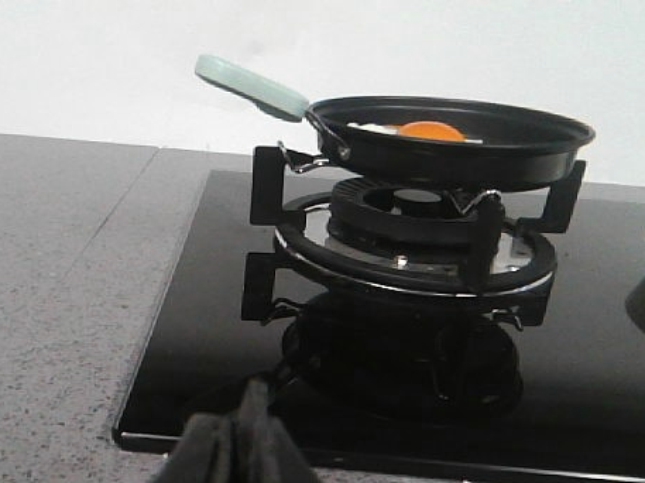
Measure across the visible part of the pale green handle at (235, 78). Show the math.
Actual span ≈ 6.2 cm
Edge pixels: (198, 60), (304, 113)
Span in pixels = sqrt((304 - 198)^2 + (113 - 60)^2) = 119 px
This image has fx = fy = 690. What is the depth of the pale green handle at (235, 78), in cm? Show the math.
Distance = focal length * actual span / span in pixels = 690 * 6.2 / 119 = 35.9 cm
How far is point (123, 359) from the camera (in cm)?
30.8
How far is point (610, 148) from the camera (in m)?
0.70
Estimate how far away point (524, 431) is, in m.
0.27
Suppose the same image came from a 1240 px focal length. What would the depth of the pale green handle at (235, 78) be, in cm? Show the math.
Distance = focal length * actual span / span in pixels = 1240 * 6.2 / 119 = 64.6 cm
